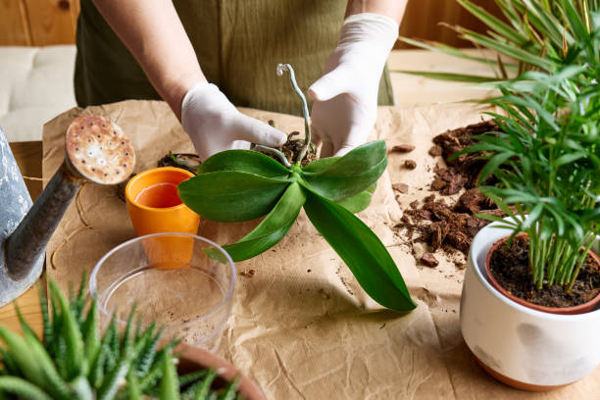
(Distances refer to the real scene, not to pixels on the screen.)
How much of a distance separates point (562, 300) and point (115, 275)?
534 millimetres

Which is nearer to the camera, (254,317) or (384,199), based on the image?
(254,317)

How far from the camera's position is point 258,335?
2.45 feet

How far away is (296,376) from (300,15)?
2.46ft

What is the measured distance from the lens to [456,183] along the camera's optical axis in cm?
100

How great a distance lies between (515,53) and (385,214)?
456mm

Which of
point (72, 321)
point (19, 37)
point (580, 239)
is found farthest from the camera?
point (19, 37)

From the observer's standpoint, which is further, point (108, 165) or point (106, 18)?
point (106, 18)

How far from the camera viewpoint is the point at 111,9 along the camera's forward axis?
38.9 inches

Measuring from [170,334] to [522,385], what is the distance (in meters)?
0.41

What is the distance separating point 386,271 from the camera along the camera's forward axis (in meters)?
0.75

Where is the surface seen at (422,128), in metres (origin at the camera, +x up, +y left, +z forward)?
(0.14, -0.24, 1.13)

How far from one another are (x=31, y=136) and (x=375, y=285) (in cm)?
101

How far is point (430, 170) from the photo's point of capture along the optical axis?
41.3 inches

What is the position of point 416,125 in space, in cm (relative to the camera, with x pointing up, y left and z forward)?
(15, -23, 113)

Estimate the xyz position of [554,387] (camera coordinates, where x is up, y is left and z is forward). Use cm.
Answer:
(-22, -30, 65)

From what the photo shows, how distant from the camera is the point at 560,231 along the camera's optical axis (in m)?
0.50

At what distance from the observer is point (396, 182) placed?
3.35 feet

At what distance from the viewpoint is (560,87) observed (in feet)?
1.97

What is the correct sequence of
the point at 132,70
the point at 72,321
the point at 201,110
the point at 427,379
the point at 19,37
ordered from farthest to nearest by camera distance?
the point at 19,37 > the point at 132,70 > the point at 201,110 > the point at 427,379 > the point at 72,321

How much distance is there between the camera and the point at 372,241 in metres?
0.76

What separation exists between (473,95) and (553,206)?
1697 millimetres

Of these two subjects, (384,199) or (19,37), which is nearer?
(384,199)
